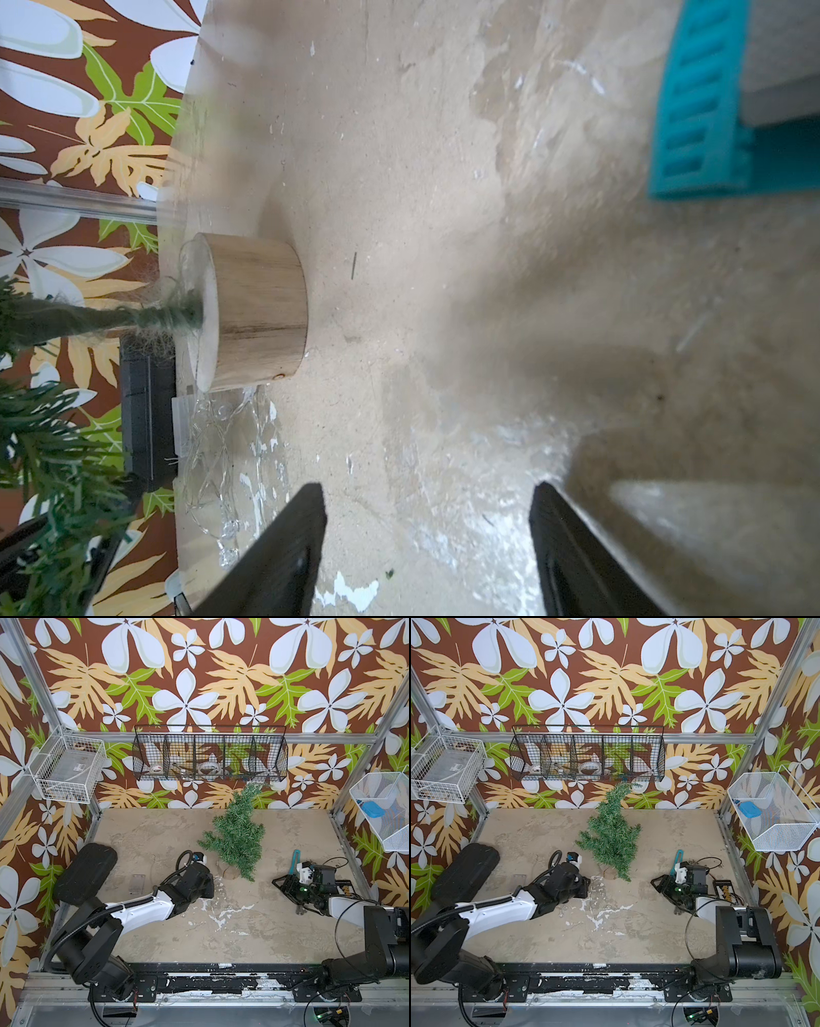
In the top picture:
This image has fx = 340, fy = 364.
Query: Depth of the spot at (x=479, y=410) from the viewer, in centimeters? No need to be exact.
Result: 12cm
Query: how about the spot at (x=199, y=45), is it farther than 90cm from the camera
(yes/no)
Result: No
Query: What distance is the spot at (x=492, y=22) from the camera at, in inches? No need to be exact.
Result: 4in
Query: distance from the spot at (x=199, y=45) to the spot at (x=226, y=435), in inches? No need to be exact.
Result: 17in
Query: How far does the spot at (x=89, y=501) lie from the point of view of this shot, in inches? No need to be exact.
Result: 6in
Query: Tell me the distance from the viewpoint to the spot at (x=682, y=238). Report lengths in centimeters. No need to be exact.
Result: 8cm
